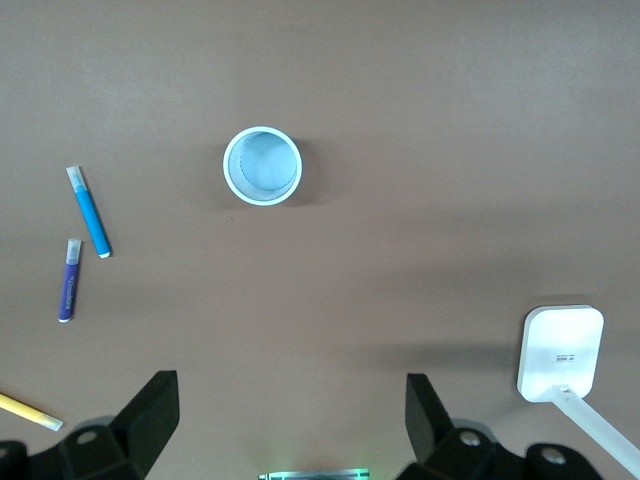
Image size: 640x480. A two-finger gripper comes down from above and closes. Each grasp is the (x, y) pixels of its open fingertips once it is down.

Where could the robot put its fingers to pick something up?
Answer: [[271, 182], [280, 212]]

